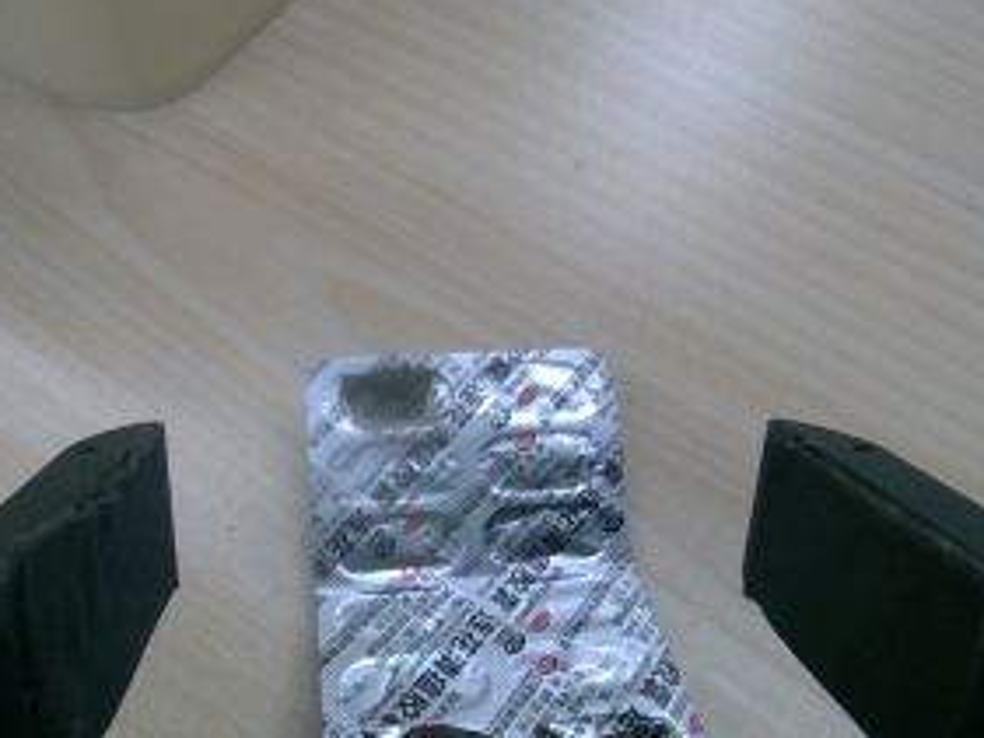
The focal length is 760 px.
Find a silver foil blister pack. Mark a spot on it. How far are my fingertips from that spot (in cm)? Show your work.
Where the fingertips would meet: at (451, 449), depth ≈ 11.2 cm
Silver foil blister pack: at (513, 715), depth ≈ 11.5 cm
Forward = object depth - fingertip depth = 11.5 - 11.2 = 0.3 cm
Right of the fingertips ≈ 1.0 cm
Down from the fingertips ≈ 4.0 cm
Total distance = sqrt(forward^2 + right^2 + down^2) = sqrt(0.3^2 + 1.0^2 + 4.0^2) = 4.1 cm
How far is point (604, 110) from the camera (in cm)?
19.6
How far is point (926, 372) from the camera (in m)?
0.17
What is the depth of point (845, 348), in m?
0.17
